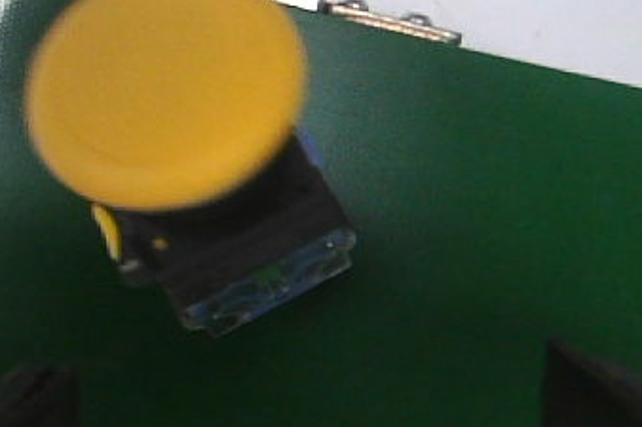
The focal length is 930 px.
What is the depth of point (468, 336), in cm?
22.1
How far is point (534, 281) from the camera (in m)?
0.22
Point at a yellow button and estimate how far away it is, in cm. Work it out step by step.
Location: (166, 80)
Endpoints: (27, 90), (302, 90)
Span in the image = 302 - 27 = 275 px
Physical span ≈ 3.4 cm
Distance = focal length × physical span / span in the image = 930 × 3.4 / 275 = 11.5 cm
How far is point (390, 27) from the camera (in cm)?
20.5
